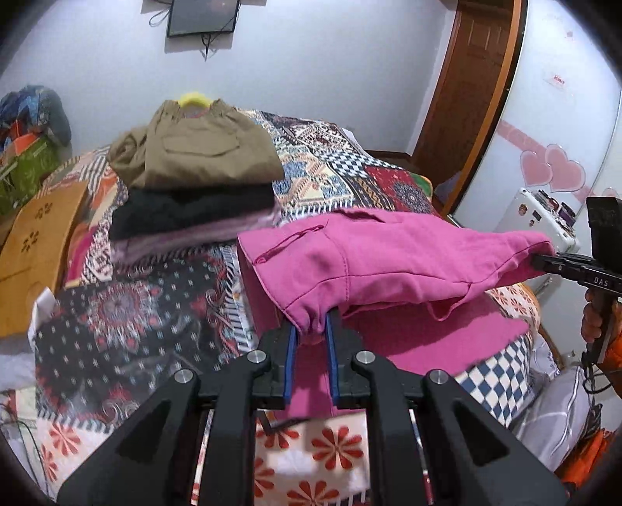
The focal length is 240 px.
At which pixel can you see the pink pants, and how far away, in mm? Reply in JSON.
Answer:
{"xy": [373, 257], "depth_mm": 118}

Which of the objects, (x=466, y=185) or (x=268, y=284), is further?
(x=466, y=185)

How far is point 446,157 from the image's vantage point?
6.154ft

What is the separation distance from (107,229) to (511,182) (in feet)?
5.561

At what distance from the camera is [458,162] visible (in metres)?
1.771

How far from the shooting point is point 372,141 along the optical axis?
2.068 meters

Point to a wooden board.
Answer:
[35, 234]

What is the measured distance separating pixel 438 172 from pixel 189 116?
7.529 feet

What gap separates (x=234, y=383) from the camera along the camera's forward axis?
60 mm

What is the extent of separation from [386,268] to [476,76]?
2373mm

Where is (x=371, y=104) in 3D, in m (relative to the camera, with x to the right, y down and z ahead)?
(0.510, -1.268, 1.746)

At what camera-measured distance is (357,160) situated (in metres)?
0.553

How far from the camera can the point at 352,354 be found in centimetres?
7.4

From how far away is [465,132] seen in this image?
160.4 cm

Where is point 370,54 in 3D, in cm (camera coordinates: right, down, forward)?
(46.1, -154.7, 136.5)

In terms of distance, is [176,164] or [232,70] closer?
[176,164]

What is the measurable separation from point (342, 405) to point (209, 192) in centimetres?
30.5

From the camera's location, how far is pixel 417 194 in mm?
540

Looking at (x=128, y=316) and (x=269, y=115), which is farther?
(x=269, y=115)
